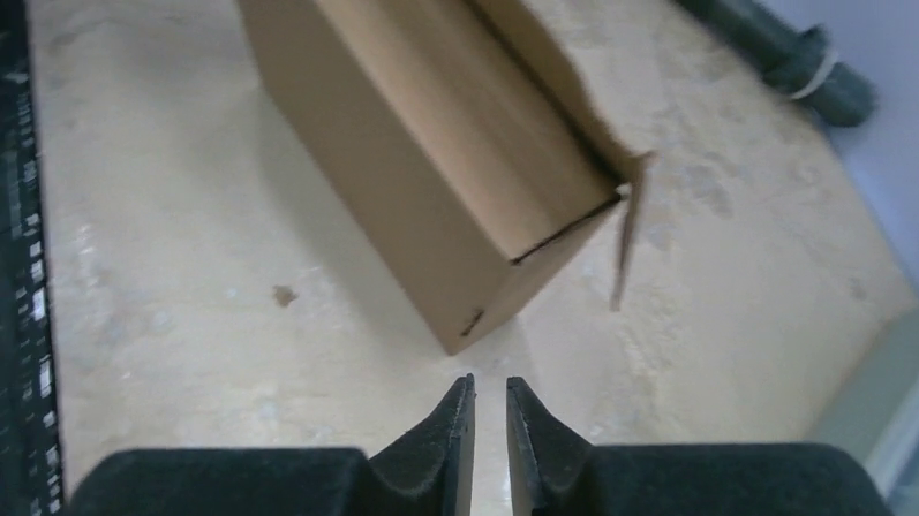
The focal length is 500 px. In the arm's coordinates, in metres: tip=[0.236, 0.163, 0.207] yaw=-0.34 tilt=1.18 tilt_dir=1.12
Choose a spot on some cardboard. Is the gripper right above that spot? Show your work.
Cardboard: at (426, 89)
Going straight down, the gripper lands at: (411, 424)
Gap right in the image ≈ -0.022 m (measured parallel to the ground, though from here the point appears right of the landing spot)
Gap up in the image ≈ 0.116 m
Image right, in the arm's axes = (cos(yaw), sin(yaw)) = (cos(-0.34), sin(-0.34)) = (0.943, -0.333)
Image up, in the arm's axes = (-sin(yaw), cos(yaw)) = (0.333, 0.943)
Move = gap right × image right + gap up × image up = -0.022 × (0.943, -0.333) + 0.116 × (0.333, 0.943) = (0.018, 0.117) m
New position = tip + move = (0.236, 0.163) + (0.018, 0.117) = (0.254, 0.280) m
Distance to move = √(0.018² + 0.117²) = 0.118 m
Lined up (within 0.02 m)? 0.118 ≥ 0.02, so no
